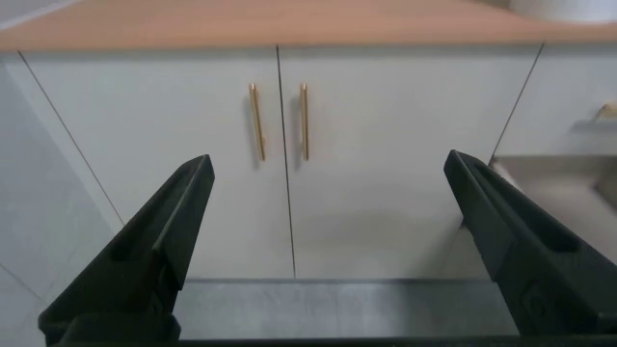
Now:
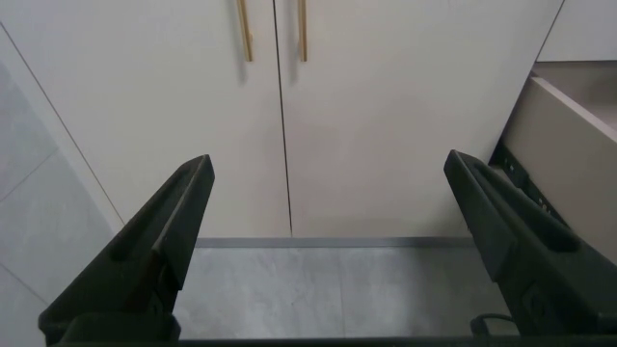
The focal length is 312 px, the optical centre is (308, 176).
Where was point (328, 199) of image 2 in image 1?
[326, 249]
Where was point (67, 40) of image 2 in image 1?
[117, 142]
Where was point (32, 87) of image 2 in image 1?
[85, 172]
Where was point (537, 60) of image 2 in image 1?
[496, 155]
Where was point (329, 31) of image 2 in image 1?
[326, 137]
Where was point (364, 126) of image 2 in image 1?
[356, 199]
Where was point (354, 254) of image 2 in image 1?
[349, 289]
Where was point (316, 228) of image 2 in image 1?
[316, 271]
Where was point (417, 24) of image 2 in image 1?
[397, 132]
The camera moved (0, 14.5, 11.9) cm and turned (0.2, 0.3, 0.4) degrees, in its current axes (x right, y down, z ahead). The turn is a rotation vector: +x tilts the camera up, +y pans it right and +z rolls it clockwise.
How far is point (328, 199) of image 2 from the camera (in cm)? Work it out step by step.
Match in image 1: (326, 249)
Lens distortion: small
Corrected for the turn = (326, 249) rotated by (-0.2, -0.3, -0.4) degrees = (325, 250)
Parallax in y = 250 - 199 = 51 px
Pixels from centre = 250 - 176 = 74 px
Depth = (focal length * move down - pixels from centre * move ahead) / parallax = (312 * 14.5 - 74 * 11.9) / 51 = (4524 - 880.6) / 51 = 3643.4 / 51 = 71.4 cm
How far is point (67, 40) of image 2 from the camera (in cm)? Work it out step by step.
Match in image 1: (117, 142)
Lens distortion: too large to triangulate
Estimated depth: about 45.9 cm
